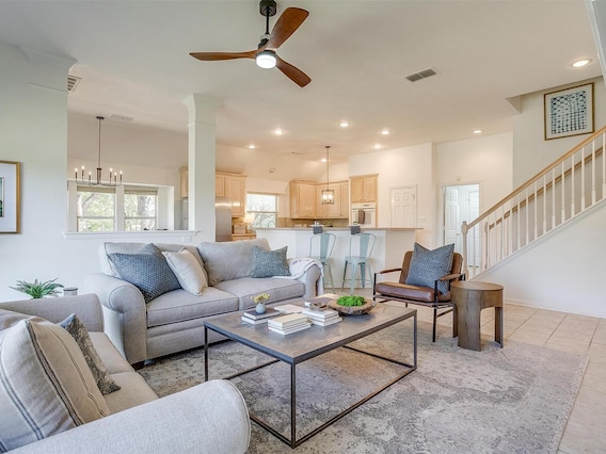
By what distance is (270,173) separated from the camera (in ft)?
30.2

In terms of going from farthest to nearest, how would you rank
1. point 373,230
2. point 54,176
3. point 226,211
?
1. point 226,211
2. point 373,230
3. point 54,176

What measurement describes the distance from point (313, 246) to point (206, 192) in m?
2.08

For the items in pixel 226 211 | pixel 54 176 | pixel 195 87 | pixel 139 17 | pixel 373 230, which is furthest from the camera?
pixel 226 211

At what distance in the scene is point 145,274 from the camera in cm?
275

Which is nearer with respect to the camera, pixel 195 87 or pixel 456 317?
pixel 456 317

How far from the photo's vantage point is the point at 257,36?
317cm

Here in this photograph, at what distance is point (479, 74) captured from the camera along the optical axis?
4028 millimetres

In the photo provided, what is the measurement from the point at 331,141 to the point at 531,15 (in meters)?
4.59

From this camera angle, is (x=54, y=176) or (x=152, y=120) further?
(x=152, y=120)

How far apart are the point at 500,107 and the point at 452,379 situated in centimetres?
447

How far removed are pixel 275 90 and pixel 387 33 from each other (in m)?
1.75

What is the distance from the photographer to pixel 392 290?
132 inches

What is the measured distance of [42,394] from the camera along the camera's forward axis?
0.73 meters

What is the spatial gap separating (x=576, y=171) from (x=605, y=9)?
13.8 ft

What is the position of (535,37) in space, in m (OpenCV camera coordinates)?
(2.22, -1.81, 3.24)

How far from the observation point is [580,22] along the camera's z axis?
301 centimetres

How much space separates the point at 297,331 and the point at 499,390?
4.65ft

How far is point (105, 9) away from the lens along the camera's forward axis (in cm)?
274

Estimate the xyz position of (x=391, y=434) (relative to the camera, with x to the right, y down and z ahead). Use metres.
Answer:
(0.46, 1.08, 1.75)

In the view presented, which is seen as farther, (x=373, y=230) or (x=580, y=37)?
(x=373, y=230)

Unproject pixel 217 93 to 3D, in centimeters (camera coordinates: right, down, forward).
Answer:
(-116, -181, 452)

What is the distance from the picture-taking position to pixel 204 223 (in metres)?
4.63
